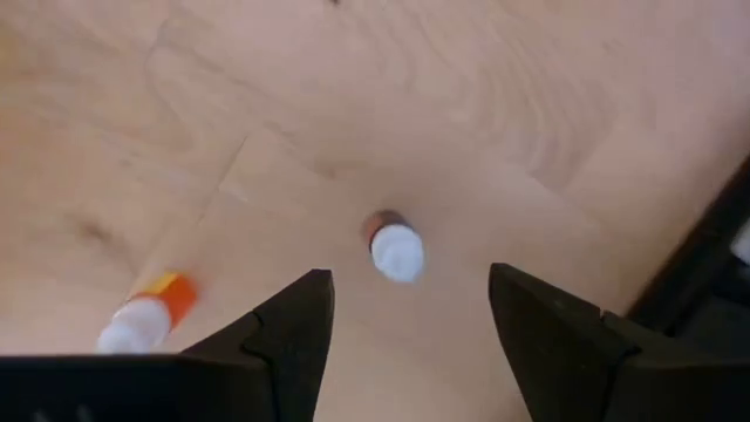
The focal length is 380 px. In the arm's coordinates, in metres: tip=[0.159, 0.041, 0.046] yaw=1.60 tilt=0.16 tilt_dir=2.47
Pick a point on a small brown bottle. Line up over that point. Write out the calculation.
Small brown bottle: pixel (393, 247)
Spot straight below the gripper: (399, 246)
Gap right in the picture ≈ -0.002 m
Gap up in the picture ≈ -0.001 m
Picture right, in the arm's axes = (cos(yaw), sin(yaw)) = (cos(1.60), sin(1.60)) = (-0.029, 1.000)
Picture up, in the arm's axes = (-sin(yaw), cos(yaw)) = (-1.000, -0.029)
Move = gap right × picture right + gap up × picture up = -0.002 × (-0.029, 1.000) + (-0.001) × (-1.000, -0.029) = (0.001, -0.002) m
New position = tip + move = (0.159, 0.041) + (0.001, -0.002) = (0.160, 0.039) m
Distance to move = √(0.001² + (-0.002)²) = 0.002 m
Lined up already (within 0.02 m)? 0.002 < 0.02, so yes
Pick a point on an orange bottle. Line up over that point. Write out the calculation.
Orange bottle: pixel (147, 315)
Spot straight below the gripper: (399, 246)
Gap right in the picture ≈ -0.089 m
Gap up in the picture ≈ -0.022 m
Picture right, in the arm's axes = (cos(yaw), sin(yaw)) = (cos(1.60), sin(1.60)) = (-0.029, 1.000)
Picture up, in the arm's axes = (-sin(yaw), cos(yaw)) = (-1.000, -0.029)
Move = gap right × picture right + gap up × picture up = -0.089 × (-0.029, 1.000) + (-0.022) × (-1.000, -0.029) = (0.025, -0.088) m
New position = tip + move = (0.159, 0.041) + (0.025, -0.088) = (0.184, -0.047) m
Distance to move = √(0.025² + (-0.088)²) = 0.091 m
Lined up already (within 0.02 m)? 0.091 ≥ 0.02, so no
